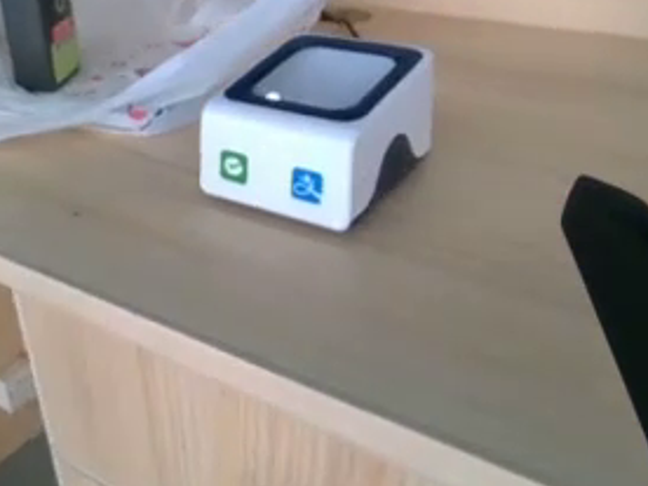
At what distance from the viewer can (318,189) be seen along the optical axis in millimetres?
400

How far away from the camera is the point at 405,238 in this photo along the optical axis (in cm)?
41.1

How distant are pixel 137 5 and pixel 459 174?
41.1cm

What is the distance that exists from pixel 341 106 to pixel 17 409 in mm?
1235

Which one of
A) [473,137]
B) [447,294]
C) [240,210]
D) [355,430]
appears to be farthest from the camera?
[473,137]

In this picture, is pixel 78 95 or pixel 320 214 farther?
pixel 78 95

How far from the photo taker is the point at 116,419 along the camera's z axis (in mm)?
407

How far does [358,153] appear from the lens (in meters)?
0.389

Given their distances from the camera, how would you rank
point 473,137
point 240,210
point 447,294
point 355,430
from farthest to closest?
1. point 473,137
2. point 240,210
3. point 447,294
4. point 355,430

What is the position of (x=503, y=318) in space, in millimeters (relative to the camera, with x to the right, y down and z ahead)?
(78, 33, 357)

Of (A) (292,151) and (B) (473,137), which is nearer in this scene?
(A) (292,151)

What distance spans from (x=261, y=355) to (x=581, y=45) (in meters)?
0.446

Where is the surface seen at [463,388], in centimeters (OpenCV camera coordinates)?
(5.5, 5.8, 32.0)

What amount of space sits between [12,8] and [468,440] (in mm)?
472

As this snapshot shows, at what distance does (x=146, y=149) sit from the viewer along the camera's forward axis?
19.82 inches

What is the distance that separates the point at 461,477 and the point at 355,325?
85 mm

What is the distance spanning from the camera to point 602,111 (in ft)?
1.773

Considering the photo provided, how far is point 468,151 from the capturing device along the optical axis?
495 mm

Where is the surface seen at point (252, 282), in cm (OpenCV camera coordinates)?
(-3.6, 2.0, 38.0)

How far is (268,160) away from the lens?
1.338ft

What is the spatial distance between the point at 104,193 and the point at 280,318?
0.543ft

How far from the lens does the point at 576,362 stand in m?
0.331
